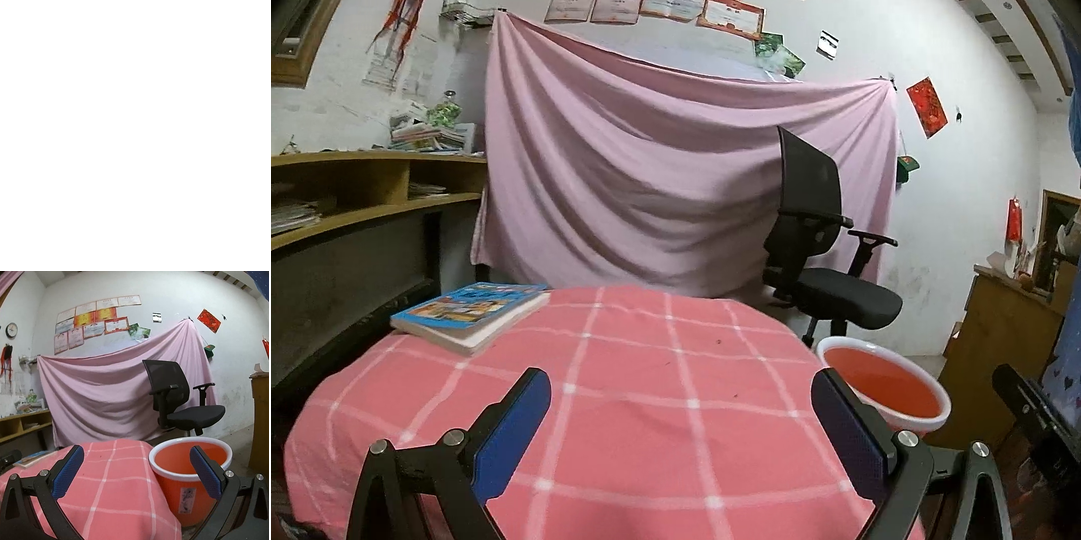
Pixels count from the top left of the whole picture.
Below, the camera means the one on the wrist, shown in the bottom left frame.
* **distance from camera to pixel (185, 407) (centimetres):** 120.9
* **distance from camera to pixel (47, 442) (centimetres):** 125.1
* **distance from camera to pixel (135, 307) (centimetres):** 121.4
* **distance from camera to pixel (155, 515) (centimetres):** 15.1
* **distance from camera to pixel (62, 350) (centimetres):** 121.6
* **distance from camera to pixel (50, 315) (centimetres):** 117.4
